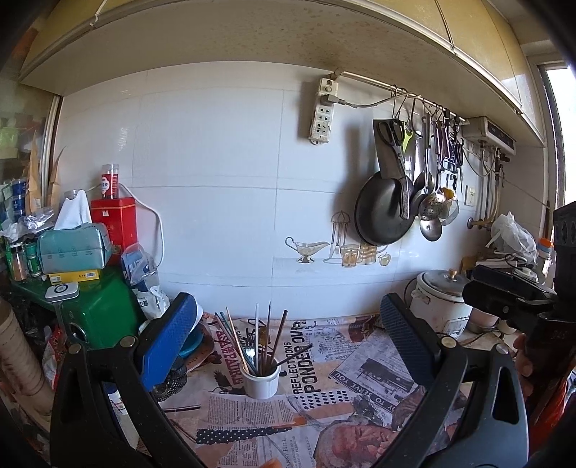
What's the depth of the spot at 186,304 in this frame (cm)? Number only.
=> 10.5
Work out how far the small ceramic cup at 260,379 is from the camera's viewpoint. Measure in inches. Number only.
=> 15.1
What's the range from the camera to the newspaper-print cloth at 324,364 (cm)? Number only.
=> 53.9
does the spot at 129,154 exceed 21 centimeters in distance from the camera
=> yes
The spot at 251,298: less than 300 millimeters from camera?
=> no
